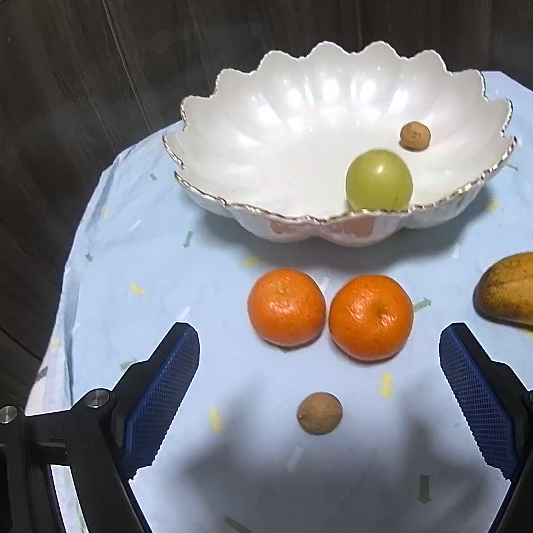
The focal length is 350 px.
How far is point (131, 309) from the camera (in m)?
0.23
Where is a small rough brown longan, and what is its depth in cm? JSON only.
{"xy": [414, 136], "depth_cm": 29.9}
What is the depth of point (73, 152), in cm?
38.1
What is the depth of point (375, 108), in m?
0.36
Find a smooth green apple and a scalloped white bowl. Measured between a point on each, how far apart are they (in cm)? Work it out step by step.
Smooth green apple: pixel (377, 180), depth ≈ 23.0 cm
Scalloped white bowl: pixel (265, 128), depth ≈ 34.9 cm
Gap across the image ≈ 11.8 cm
Depth gap = 34.9 − 23.0 = 11.9 cm
Distance = √(gap across the image² + depth gap²) = √(11.8² + 11.9²) = 16.8 cm
